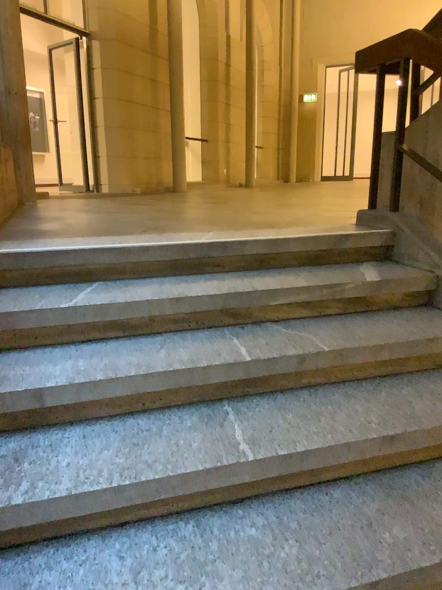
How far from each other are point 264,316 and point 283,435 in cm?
64

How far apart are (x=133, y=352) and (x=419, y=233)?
1509 millimetres

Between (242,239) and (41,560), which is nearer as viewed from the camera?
(41,560)

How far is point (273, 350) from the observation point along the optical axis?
1702mm

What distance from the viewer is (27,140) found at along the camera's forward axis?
4.33 meters

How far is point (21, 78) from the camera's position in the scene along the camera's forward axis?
4246 millimetres

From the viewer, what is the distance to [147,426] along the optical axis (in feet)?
4.93

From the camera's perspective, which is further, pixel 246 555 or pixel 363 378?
pixel 363 378

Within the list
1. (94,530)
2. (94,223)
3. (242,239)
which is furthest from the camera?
(94,223)

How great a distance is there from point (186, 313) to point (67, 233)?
89 cm

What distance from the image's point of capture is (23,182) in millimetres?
4281

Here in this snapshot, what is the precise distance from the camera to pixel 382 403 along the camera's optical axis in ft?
5.41

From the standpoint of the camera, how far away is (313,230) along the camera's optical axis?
2.50 m

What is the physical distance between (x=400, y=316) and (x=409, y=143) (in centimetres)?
104

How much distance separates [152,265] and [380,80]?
1.52 meters

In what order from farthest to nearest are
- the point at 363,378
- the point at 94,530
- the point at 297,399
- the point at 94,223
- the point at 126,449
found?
1. the point at 94,223
2. the point at 363,378
3. the point at 297,399
4. the point at 126,449
5. the point at 94,530

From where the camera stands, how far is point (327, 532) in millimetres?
1275

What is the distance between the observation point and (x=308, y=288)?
6.69ft

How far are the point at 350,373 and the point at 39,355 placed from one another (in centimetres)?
110

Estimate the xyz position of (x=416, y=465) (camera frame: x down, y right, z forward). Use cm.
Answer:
(56, 62, 155)

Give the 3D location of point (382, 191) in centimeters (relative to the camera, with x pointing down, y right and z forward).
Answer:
(-53, 89, 269)

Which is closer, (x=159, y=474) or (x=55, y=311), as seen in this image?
(x=159, y=474)

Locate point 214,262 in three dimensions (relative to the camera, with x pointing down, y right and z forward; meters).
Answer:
(-0.12, -0.03, 2.23)
